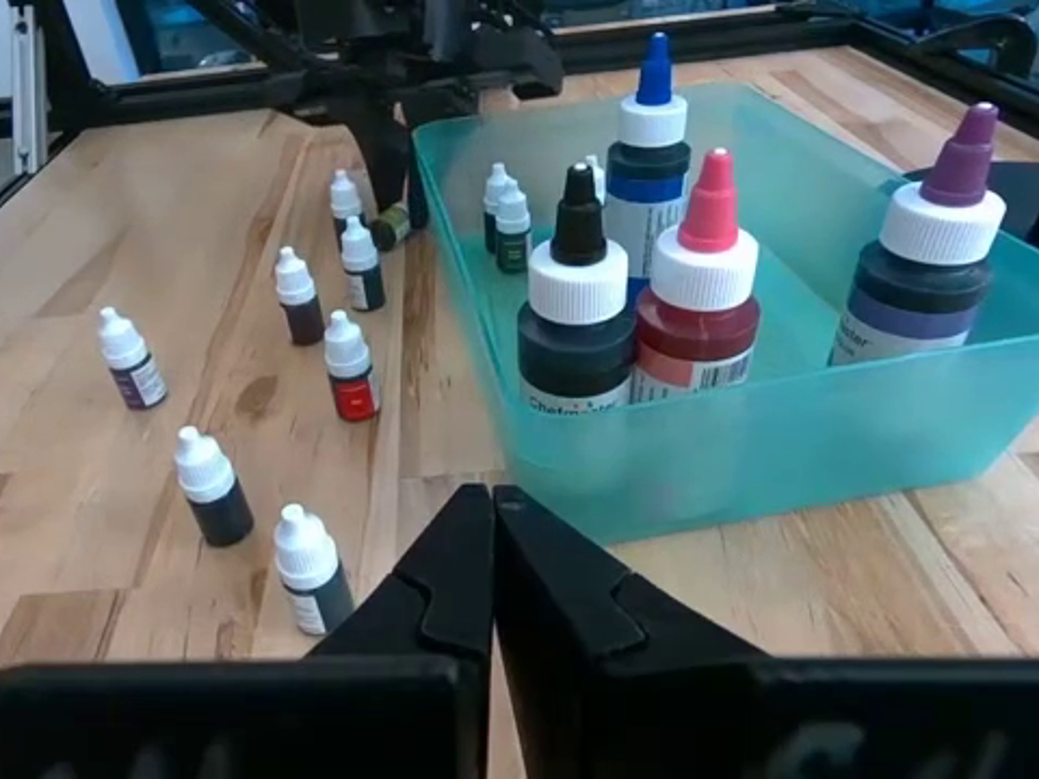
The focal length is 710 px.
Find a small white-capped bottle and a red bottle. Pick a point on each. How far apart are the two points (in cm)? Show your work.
Small white-capped bottle: pixel (126, 353), depth ≈ 30.3 cm
Red bottle: pixel (700, 306), depth ≈ 19.7 cm
Gap across the image ≈ 20.5 cm
Depth gap = 30.3 - 19.7 = 10.6 cm
Distance = √(gap across the image² + depth gap²) = √(20.5² + 10.6²) = 23.1 cm
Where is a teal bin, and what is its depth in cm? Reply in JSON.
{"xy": [814, 436], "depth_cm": 20.7}
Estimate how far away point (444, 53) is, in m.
0.364
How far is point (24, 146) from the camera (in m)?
0.592
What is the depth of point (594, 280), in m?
0.191
